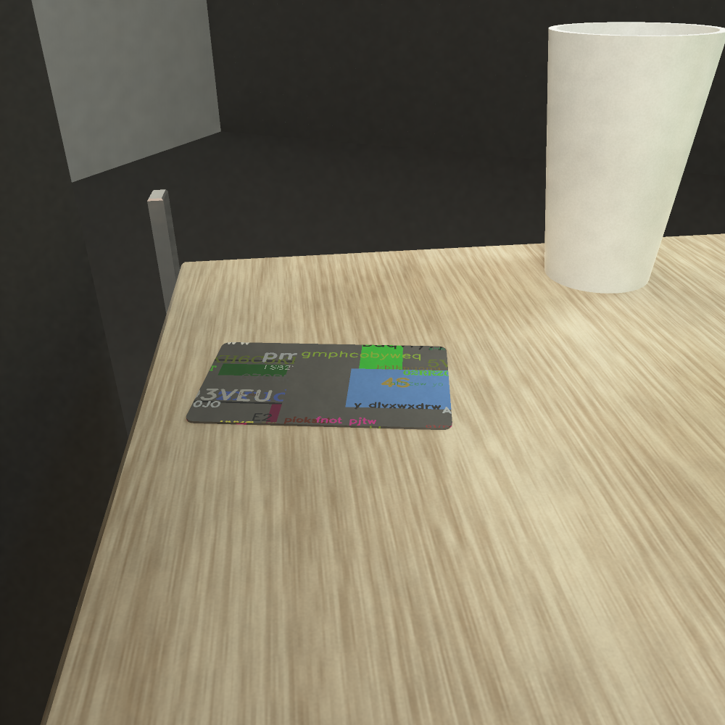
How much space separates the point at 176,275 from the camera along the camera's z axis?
1.683m

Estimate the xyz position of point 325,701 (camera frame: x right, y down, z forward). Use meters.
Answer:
(-0.007, 0.068, 0.139)

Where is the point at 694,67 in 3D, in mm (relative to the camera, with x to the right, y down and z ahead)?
(122, -108, 256)

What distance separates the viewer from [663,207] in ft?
0.953

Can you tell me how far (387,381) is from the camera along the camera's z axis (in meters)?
0.244

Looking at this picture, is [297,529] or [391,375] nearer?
[297,529]

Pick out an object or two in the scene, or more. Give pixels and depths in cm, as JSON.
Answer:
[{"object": "card", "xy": [326, 386], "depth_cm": 24.2}]

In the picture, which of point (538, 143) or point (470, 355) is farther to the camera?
point (538, 143)

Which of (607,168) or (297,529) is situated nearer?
(297,529)

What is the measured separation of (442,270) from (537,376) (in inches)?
4.04

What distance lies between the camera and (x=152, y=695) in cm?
14.1

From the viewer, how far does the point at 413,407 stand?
0.229m

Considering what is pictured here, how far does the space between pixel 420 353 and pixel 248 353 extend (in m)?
0.065

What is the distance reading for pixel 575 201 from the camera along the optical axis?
11.51 inches

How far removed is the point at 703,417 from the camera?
22.4 cm

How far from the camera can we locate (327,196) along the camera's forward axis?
9.840ft

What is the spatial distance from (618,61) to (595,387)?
12.0 centimetres

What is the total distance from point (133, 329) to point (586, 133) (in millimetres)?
1802
